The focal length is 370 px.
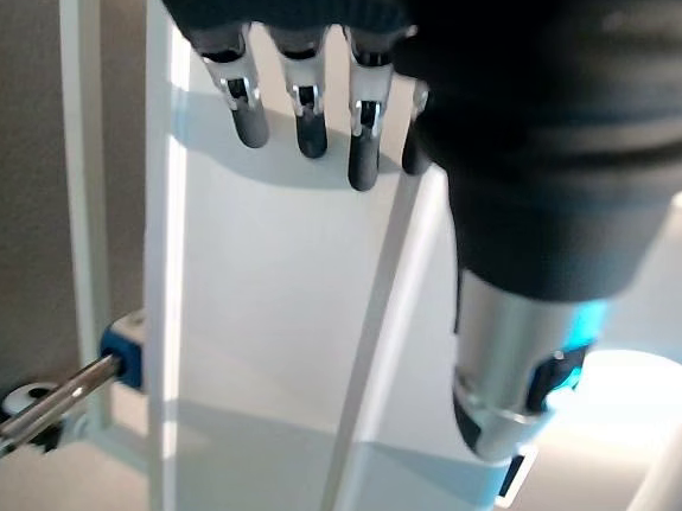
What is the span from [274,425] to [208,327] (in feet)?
0.259

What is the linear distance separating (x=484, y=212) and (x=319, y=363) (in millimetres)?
178

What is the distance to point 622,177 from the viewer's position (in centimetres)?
5.1

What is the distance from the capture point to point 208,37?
0.106m

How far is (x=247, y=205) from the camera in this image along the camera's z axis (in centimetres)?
20.5

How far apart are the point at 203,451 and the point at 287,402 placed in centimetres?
10.0

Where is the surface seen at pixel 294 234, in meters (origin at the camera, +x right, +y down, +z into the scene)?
(-0.025, -0.011, 0.201)

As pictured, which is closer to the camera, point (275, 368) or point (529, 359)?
point (529, 359)

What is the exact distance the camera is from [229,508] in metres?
0.291

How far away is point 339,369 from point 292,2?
0.603ft

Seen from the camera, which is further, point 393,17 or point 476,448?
point 476,448

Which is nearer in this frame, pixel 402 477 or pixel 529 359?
pixel 529 359

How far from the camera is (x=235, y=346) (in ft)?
0.793

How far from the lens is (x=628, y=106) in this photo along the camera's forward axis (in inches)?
1.85

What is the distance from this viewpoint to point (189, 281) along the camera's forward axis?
0.241m

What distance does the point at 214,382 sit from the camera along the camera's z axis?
256 millimetres

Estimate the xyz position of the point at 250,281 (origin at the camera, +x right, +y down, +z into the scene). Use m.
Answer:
(-0.054, 0.016, 0.225)
